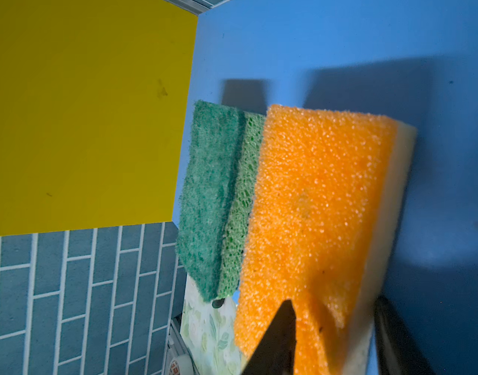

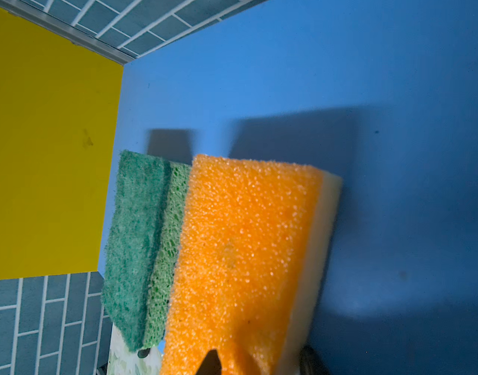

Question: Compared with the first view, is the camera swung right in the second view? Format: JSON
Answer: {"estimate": "yes"}

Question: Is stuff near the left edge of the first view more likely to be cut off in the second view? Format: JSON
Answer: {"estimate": "yes"}

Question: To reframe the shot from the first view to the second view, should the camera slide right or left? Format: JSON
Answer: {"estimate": "right"}

